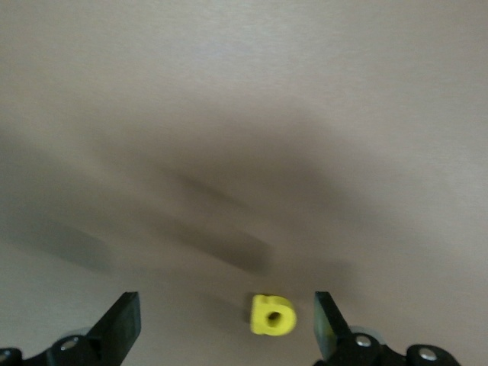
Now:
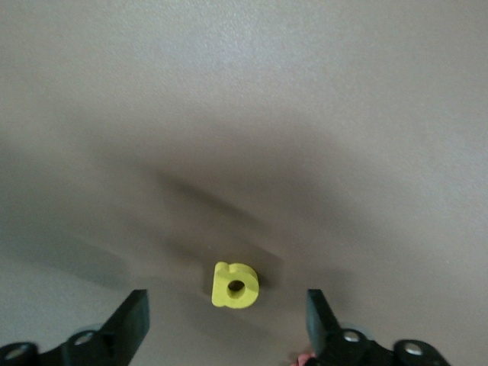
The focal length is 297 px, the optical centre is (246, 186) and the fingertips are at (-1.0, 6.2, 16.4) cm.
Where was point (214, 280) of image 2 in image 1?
[253, 310]
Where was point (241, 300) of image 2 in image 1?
[278, 329]
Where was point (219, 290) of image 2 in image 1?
[258, 320]
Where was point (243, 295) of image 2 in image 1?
[280, 324]
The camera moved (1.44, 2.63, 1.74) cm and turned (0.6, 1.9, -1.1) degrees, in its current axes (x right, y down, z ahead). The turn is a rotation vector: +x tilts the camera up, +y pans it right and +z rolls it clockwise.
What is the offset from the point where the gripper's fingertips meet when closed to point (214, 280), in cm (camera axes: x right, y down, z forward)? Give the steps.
Same point in image 1: (253, 310)
Lens distortion: small
Corrected for the turn = (253, 310) rotated by (-0.6, -1.9, 1.1) degrees = (241, 314)
Shift in y = 314 - 280 = 34 px
Pixels from centre = 314 - 186 = 128 px
Depth = (focal length * move down - pixels from centre * move ahead) / shift = (297 * 2.63 - 128 * 1.74) / 34 = (781.11 - 222.72) / 34 = 558.39 / 34 = 16.4 cm
Right of the camera = (x - centre x) * depth / focal length = (214 - 246) * 16.4 / 297 = -1.8 cm
Down from the camera = (y - centre y) * depth / focal length = (280 - 186) * 16.4 / 297 = 5.2 cm
Offset = (right, down, depth) - fingertips = (-1.8, 5.2, 16.4) - (-1.0, 6.2, 16.4) = (-0.8, -1.0, 0.0) cm
Between the fingers? maybe
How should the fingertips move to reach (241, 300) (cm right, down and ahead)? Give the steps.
Same point in image 1: (278, 329)
Lens distortion: small
Corrected for the turn = (278, 329) rotated by (-0.6, -1.9, 1.1) degrees = (265, 333)
Shift in y = 333 - 300 = 33 px
Pixels from centre = 333 - 186 = 147 px
Depth = (focal length * move down - pixels from centre * move ahead) / shift = (297 * 2.63 - 147 * 1.74) / 33 = (781.11 - 255.78) / 33 = 525.33 / 33 = 15.9 cm
Right of the camera = (x - centre x) * depth / focal length = (241 - 246) * 15.9 / 297 = -0.3 cm
Down from the camera = (y - centre y) * depth / focal length = (300 - 186) * 15.9 / 297 = 6.1 cm
Offset = (right, down, depth) - fingertips = (-0.3, 6.1, 15.9) - (-1.0, 6.2, 16.4) = (0.7, -0.1, -0.5) cm
Between the fingers? yes
